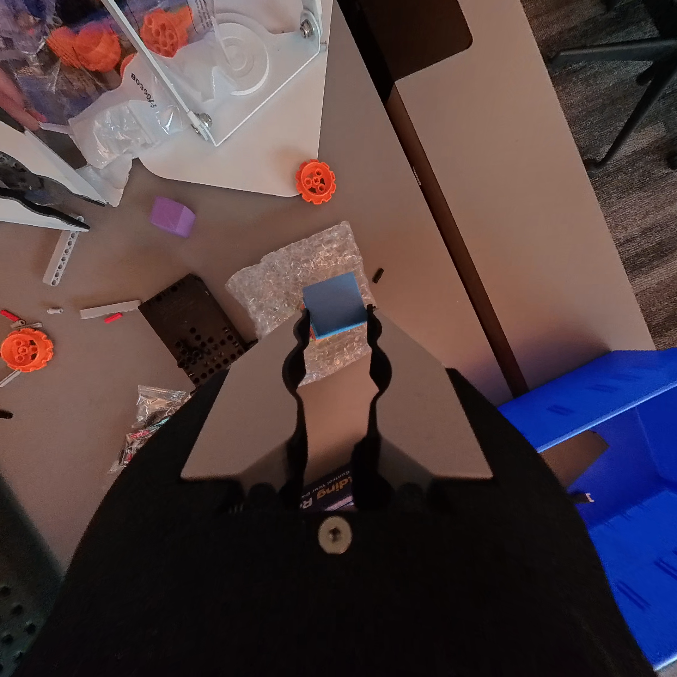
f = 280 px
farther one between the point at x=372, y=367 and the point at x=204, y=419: the point at x=372, y=367
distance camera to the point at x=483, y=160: 303 millimeters
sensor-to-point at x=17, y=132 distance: 191 millimeters
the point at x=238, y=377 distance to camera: 89 millimeters
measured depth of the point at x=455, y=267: 306 millimeters
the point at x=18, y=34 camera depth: 243 millimeters
